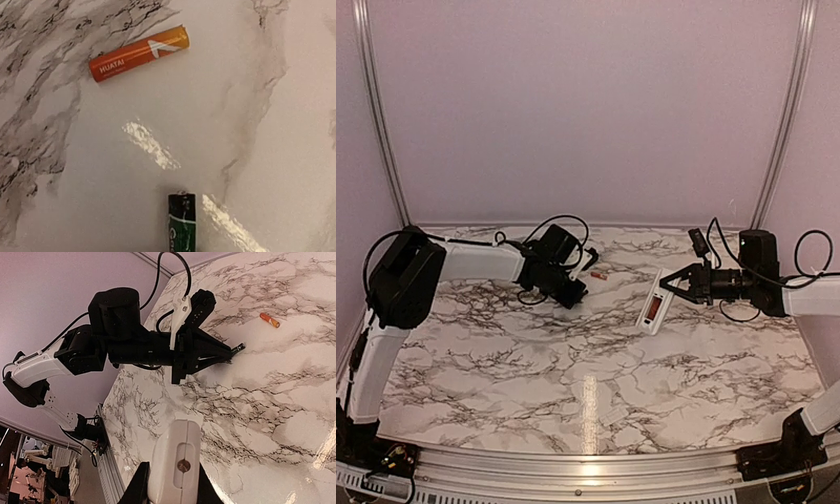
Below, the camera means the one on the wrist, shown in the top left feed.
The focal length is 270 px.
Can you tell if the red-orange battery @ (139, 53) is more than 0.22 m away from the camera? Nope.
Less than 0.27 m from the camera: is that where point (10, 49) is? Yep.
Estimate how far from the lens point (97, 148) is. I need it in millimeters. About 109 mm.
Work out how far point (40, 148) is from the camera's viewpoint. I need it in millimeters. About 110 mm.
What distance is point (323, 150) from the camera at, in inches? About 4.1 in.
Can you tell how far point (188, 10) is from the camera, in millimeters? About 122 mm.
